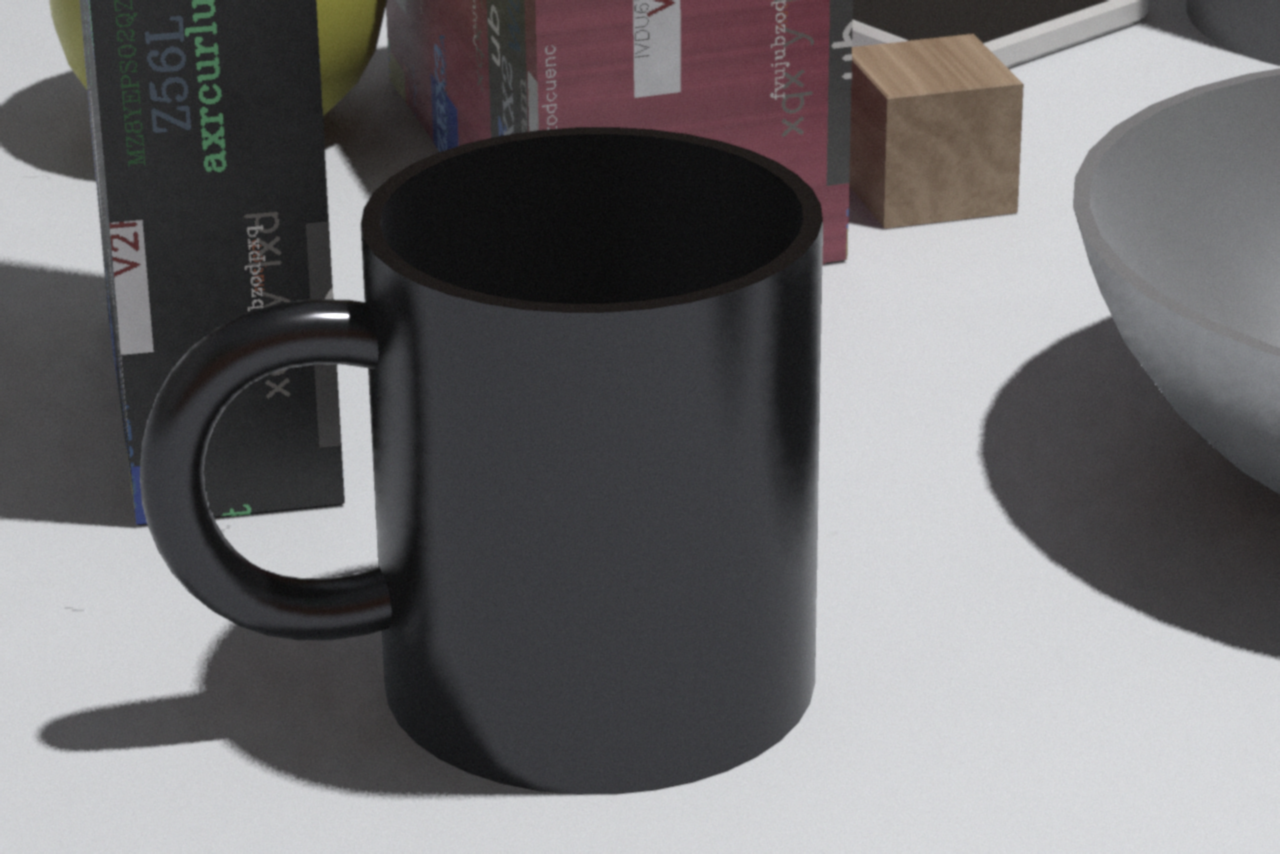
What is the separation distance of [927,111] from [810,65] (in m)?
0.038

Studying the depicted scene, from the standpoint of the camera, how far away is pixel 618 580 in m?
0.503

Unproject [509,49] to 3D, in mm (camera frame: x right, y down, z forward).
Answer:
(-26, -76, 674)

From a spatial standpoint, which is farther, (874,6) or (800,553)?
(874,6)

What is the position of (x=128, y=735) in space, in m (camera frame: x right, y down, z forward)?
(-0.082, 0.049, 0.536)

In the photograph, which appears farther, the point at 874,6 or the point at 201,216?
the point at 874,6

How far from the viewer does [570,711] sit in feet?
1.684

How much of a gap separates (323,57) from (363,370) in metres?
0.103

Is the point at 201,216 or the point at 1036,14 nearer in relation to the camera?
the point at 201,216

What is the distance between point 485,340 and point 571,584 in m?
0.041

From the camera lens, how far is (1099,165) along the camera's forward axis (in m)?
0.610

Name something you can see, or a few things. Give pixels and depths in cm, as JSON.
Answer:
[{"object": "mug", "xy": [555, 456], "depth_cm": 49.3}]

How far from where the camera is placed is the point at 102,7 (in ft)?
1.813

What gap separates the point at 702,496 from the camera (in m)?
0.500

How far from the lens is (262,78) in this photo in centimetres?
56.4

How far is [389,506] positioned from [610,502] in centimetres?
4.1

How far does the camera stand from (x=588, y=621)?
50.6cm

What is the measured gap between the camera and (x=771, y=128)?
67.6 cm
